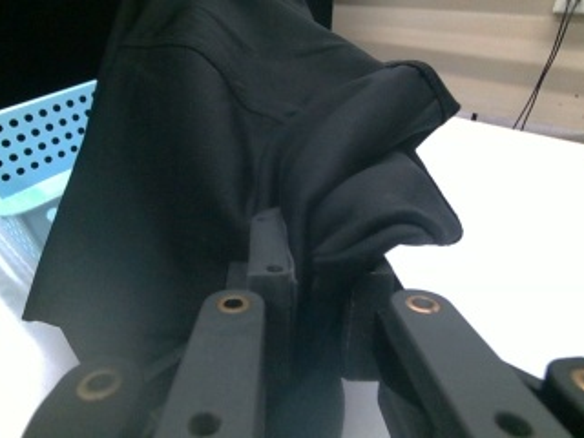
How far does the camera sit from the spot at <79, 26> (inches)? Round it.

34 in

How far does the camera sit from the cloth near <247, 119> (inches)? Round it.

6 in

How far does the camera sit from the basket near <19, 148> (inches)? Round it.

15 in

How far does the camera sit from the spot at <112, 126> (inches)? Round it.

7 in

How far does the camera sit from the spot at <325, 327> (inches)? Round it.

4 in

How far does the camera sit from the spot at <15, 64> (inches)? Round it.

32 in

